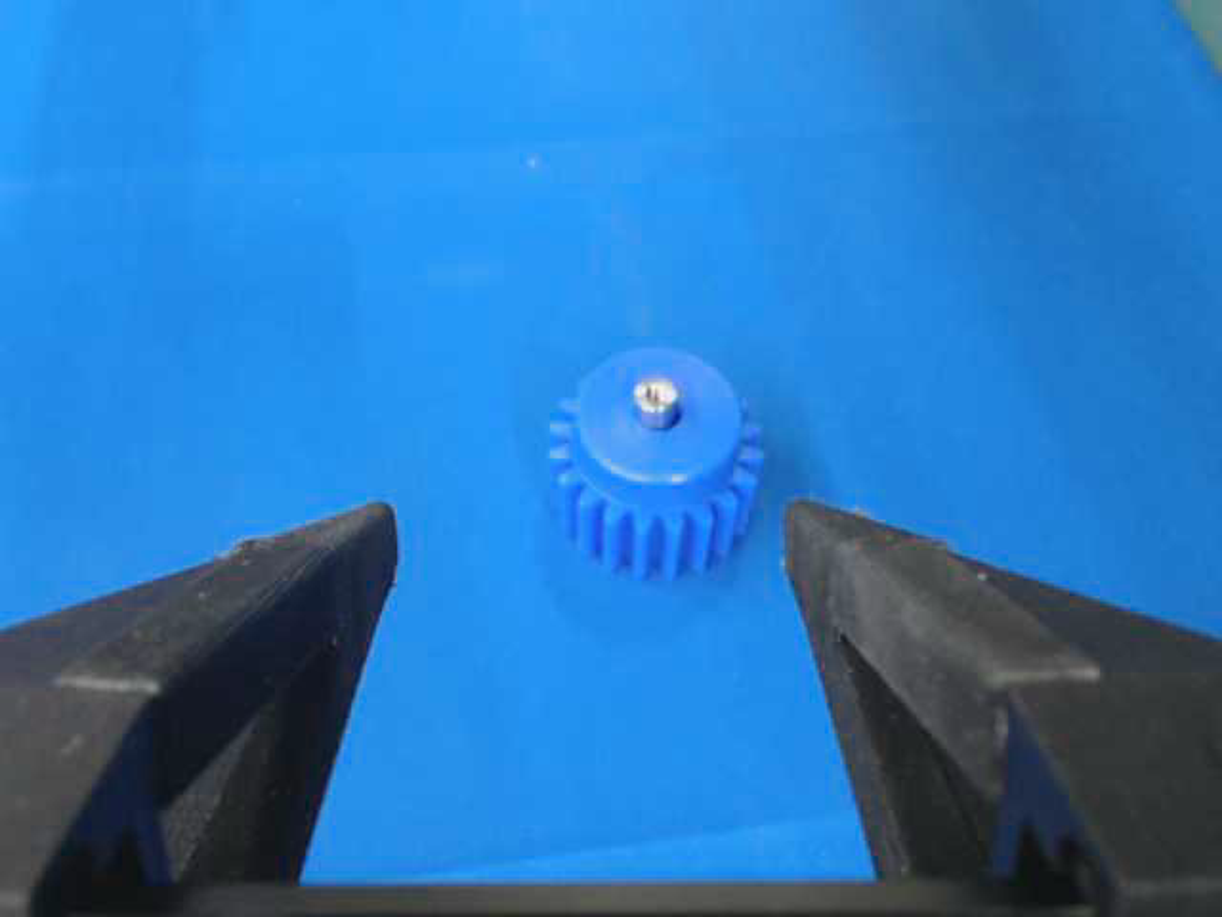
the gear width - 6.2 cm.
